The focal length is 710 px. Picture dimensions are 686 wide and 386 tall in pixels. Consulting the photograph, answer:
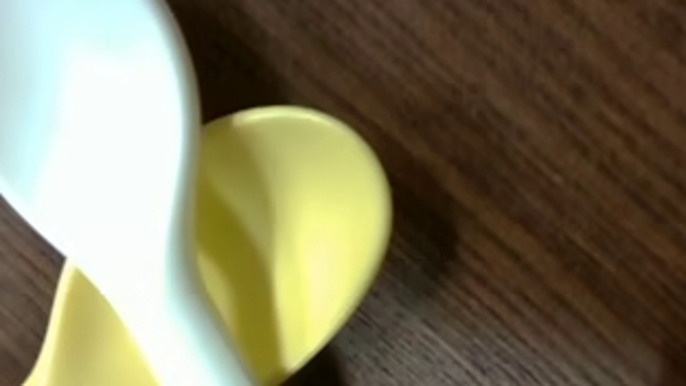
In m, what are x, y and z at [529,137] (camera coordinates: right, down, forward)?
(0.023, -0.007, 0.090)

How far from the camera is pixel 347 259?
8.7 centimetres

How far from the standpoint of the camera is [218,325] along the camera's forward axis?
8.7cm

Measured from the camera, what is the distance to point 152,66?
7.9cm

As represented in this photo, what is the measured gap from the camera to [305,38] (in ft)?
0.296

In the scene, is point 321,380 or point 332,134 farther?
point 321,380

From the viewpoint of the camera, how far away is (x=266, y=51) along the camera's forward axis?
0.091m

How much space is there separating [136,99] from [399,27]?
0.033 meters

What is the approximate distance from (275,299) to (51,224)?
0.029 metres

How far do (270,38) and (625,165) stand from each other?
47 mm

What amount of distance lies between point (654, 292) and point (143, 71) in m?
0.070

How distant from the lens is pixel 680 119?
0.087 metres

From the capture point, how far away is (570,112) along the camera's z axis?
0.289ft

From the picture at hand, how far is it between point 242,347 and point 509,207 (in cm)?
4.0

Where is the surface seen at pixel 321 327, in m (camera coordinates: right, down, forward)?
(-0.003, 0.017, 0.091)

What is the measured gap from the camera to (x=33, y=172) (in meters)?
0.087

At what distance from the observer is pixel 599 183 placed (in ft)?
0.295

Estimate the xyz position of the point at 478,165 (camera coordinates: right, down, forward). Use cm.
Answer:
(1.7, -0.3, 9.1)
